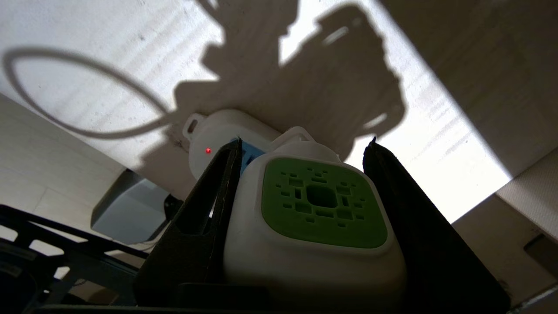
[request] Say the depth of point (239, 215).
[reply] around 0.084 m
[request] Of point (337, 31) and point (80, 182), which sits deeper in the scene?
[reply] point (80, 182)
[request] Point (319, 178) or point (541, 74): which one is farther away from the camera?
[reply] point (541, 74)
